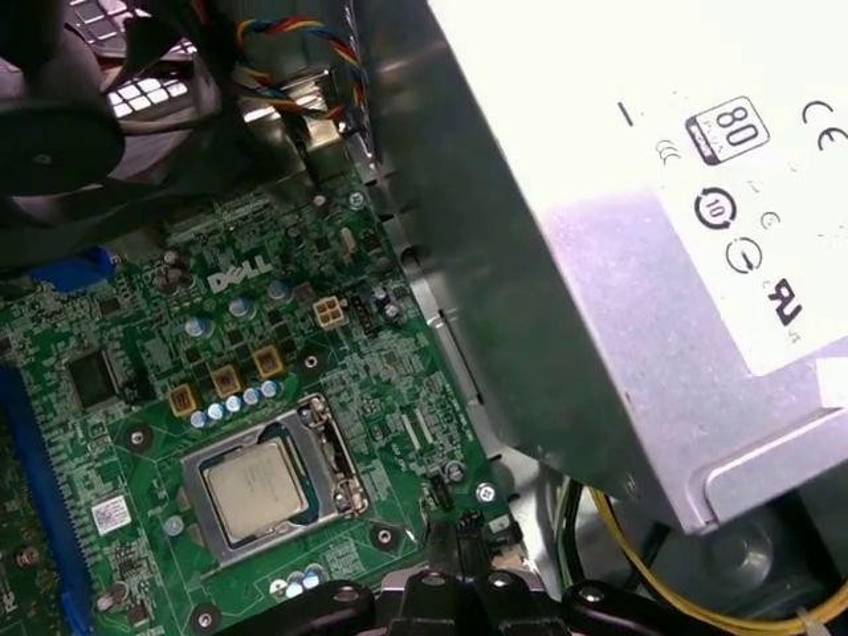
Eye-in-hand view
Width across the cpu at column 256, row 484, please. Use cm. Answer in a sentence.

The cpu at column 256, row 484 measures 3.3 centimeters across.

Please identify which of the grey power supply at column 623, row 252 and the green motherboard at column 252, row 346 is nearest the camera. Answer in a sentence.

Weighing the grey power supply at column 623, row 252 against the green motherboard at column 252, row 346 for camera distance, the nearer is the grey power supply.

